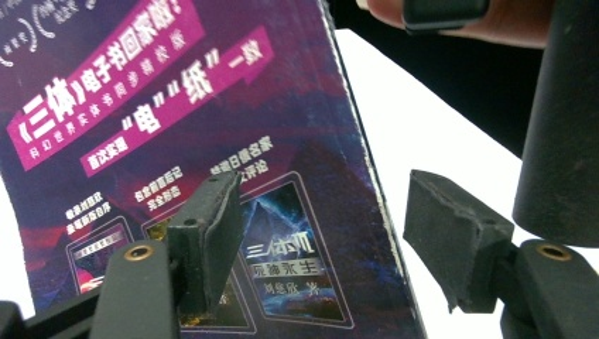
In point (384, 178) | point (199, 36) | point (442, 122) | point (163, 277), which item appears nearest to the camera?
point (163, 277)

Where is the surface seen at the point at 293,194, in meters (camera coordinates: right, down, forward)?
(-0.002, 0.007, 0.094)

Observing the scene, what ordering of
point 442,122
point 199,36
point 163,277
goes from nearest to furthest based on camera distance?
point 163,277 → point 199,36 → point 442,122

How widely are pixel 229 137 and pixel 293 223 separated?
0.034m

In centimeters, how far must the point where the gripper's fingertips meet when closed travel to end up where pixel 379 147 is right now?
27.9

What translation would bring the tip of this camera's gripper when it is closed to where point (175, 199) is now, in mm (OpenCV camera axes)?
(-63, 6, 19)

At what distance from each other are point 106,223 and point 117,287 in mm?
114

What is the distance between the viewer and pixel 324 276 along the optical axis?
0.097 m

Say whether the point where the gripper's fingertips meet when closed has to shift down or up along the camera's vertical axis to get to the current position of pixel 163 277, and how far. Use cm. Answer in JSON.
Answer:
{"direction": "down", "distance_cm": 1.7}

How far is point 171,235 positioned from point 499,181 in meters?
0.420

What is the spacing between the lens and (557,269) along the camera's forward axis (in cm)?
7.2

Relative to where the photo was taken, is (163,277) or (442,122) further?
(442,122)

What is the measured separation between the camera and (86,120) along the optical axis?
139 millimetres

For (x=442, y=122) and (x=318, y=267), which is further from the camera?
(x=442, y=122)

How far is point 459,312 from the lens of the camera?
0.257m

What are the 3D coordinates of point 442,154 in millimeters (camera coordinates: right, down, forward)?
(187, -20, 397)

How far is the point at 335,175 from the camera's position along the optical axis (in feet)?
0.289

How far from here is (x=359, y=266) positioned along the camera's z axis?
0.305 feet

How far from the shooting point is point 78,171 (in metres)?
0.161

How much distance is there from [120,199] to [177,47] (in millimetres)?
94

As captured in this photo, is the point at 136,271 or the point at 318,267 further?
the point at 318,267

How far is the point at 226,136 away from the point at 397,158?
308 mm

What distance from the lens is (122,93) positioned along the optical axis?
0.365ft

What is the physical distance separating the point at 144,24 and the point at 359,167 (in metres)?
0.083

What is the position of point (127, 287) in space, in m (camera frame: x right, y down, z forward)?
(-0.038, 0.026, 0.067)

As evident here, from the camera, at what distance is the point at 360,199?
0.289 feet

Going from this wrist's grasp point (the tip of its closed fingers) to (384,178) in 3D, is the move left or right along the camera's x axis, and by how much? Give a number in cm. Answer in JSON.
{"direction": "right", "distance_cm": 8.6}
